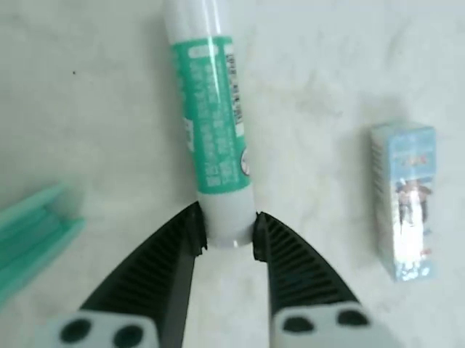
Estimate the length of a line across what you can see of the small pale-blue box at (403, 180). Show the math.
True size: about 5.9 cm
Edge pixels: (403, 124), (403, 280)
Size in pixels = 280 - 124 = 156 px
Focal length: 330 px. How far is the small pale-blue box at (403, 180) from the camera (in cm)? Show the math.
Depth = focal length * true size / size in pixels = 330 * 5.9 / 156 = 12.5 cm
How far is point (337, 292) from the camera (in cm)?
9.2
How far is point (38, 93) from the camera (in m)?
0.113
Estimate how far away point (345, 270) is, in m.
0.137
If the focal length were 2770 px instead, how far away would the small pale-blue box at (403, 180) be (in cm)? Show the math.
Depth = focal length * true size / size in pixels = 2770 * 5.9 / 156 = 104.8 cm
